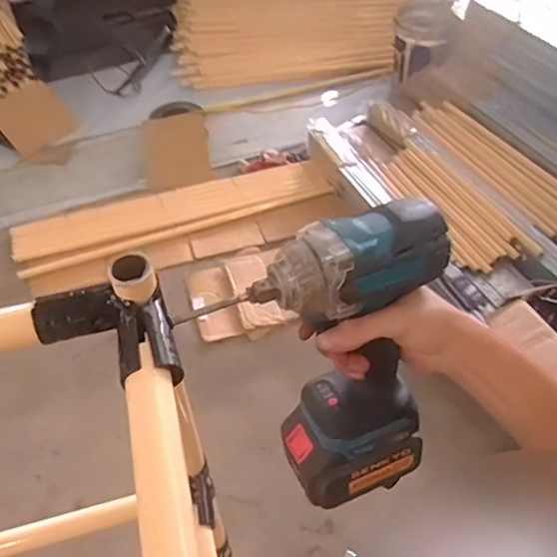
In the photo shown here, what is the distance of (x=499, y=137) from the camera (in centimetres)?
210.2

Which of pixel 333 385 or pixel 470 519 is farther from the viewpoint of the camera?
pixel 470 519

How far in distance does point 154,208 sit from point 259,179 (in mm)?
425

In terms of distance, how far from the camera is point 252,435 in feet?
4.992

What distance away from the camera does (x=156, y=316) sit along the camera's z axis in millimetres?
361

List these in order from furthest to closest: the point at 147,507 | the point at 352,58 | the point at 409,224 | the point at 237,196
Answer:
the point at 352,58 → the point at 237,196 → the point at 409,224 → the point at 147,507

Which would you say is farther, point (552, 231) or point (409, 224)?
point (552, 231)

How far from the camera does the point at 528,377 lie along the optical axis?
440mm

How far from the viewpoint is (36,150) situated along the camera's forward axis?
2256 mm

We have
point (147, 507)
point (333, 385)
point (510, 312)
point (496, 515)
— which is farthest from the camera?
point (510, 312)

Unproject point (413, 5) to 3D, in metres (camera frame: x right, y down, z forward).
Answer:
(0.602, -1.216, 2.494)

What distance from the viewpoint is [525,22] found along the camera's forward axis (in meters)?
2.039

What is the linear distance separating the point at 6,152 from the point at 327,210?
1.318m

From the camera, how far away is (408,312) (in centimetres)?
41.7

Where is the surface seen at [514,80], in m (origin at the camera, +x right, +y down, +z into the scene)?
(0.882, -0.740, 2.092)

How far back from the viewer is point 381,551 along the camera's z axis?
1.312 metres

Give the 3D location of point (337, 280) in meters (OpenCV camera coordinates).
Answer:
(0.040, 0.002, 0.376)

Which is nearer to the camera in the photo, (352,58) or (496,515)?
(496,515)

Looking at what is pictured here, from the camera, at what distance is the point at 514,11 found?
205.3 cm

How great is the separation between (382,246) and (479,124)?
6.465 feet

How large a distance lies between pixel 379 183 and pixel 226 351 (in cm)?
85.9

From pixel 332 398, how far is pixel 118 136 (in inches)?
80.88

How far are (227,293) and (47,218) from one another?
2.539 ft
